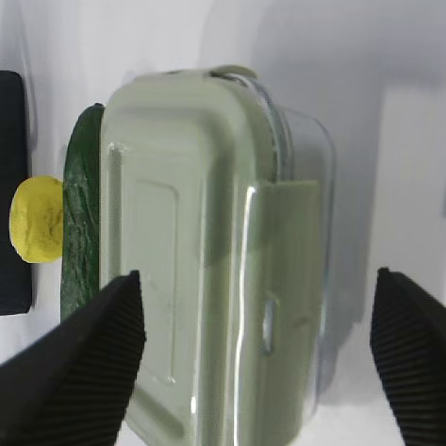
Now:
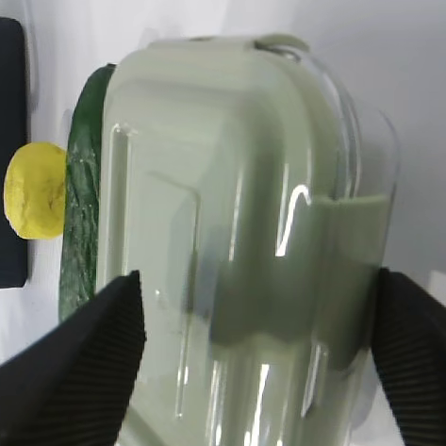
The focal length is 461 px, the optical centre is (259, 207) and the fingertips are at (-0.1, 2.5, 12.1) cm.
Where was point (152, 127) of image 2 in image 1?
[139, 143]
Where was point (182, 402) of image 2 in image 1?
[173, 365]
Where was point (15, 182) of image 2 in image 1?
[19, 211]
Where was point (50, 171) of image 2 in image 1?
[49, 200]
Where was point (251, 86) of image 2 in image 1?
[208, 104]
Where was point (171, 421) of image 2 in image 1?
[164, 384]
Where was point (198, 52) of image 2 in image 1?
[171, 82]
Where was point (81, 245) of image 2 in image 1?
[78, 258]
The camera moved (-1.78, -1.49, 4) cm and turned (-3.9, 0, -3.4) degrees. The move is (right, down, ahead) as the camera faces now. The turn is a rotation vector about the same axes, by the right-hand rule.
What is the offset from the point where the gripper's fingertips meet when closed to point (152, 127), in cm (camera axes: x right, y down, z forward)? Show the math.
In image 1: (139, 143)
Lens distortion: small
Without the rotation = (139, 143) rotated by (3.9, 0, 3.4) degrees = (143, 104)
Disparity in y = 104 - 127 = -23 px
Pixels from centre = 104 - 207 = -103 px
Depth = (focal length * move down - pixels from centre * move ahead) / disparity = (461 * (-1.49) - (-103) * 4) / (-23) = (-686.89 - (-412)) / (-23) = -274.89 / (-23) = 12.0 cm
Right of the camera = (x - centre x) * depth / focal length = (152 - 259) * 12.0 / 461 = -2.8 cm
Down from the camera = (y - centre y) * depth / focal length = (127 - 207) * 12.0 / 461 = -2.1 cm
Offset = (right, down, depth) - fingertips = (-2.8, -2.1, 12.0) - (-0.1, 2.5, 12.1) = (-2.7, -4.6, -0.1) cm
Would closing now pinch that exact spot? no
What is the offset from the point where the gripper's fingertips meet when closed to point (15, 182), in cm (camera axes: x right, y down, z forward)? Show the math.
In image 1: (19, 211)
Lens distortion: small
Without the rotation = (19, 211) rotated by (3.9, 0, 3.4) degrees = (19, 165)
Disparity in y = 165 - 182 = -17 px
Pixels from centre = 165 - 207 = -42 px
Depth = (focal length * move down - pixels from centre * move ahead) / disparity = (461 * (-1.49) - (-42) * 4) / (-17) = (-686.89 - (-168)) / (-17) = -518.89 / (-17) = 30.5 cm
Right of the camera ~ -15.9 cm
Down from the camera ~ -1.6 cm
Offset = (right, down, depth) - fingertips = (-15.9, -1.6, 30.5) - (-0.1, 2.5, 12.1) = (-15.8, -4.1, 18.4) cm
Would closing now pinch that exact spot? no
